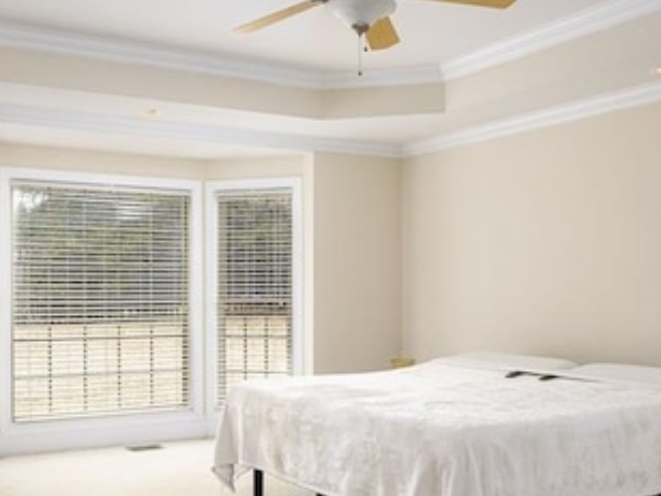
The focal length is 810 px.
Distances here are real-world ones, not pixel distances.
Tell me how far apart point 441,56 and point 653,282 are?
1.86 m

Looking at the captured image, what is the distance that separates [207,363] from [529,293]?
103 inches

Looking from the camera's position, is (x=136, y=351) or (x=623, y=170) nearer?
(x=623, y=170)

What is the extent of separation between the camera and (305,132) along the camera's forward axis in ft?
19.6

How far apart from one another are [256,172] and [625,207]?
279cm

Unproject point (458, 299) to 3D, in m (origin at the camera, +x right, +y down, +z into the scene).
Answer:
(0.95, 0.40, 6.19)

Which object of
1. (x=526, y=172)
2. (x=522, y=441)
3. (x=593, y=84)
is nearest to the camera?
(x=522, y=441)

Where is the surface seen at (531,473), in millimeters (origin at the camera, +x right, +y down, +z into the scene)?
(788, 897, 3241)

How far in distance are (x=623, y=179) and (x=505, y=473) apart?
2.56 m

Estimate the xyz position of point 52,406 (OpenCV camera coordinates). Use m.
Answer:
(-2.12, 1.21, 5.92)

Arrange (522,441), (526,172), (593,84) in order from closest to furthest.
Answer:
(522,441) < (593,84) < (526,172)

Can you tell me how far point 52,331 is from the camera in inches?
234

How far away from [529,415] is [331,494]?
94 cm

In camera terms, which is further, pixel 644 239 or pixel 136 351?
pixel 136 351

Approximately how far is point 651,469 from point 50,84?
3.68 meters

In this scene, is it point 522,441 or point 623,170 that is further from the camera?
point 623,170

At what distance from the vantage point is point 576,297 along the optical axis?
5.35m

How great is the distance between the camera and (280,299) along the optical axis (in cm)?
654

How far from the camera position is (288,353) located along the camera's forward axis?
6466 mm

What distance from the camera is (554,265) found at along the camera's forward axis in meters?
5.50

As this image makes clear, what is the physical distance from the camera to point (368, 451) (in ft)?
11.4

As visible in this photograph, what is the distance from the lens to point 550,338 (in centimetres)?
551

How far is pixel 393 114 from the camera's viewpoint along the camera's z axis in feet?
18.2
